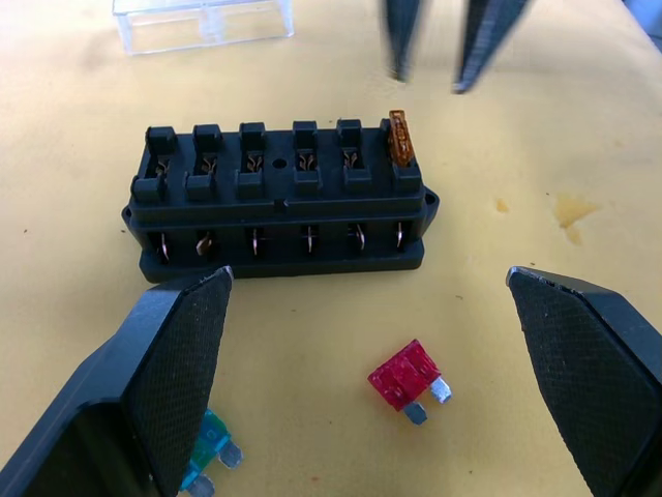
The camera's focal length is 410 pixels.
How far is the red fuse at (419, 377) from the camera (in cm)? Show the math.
True size ~ 1.8 cm
Opposite edges: (390, 403), (436, 364)
Size in pixels = sqrt((436 - 390)**2 + (403 - 364)**2) = 60 px
Depth = focal length * true size / size in pixels = 410 * 1.8 / 60 = 12.3 cm
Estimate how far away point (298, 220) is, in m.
0.13
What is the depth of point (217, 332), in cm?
9.2
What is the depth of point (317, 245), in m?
0.14
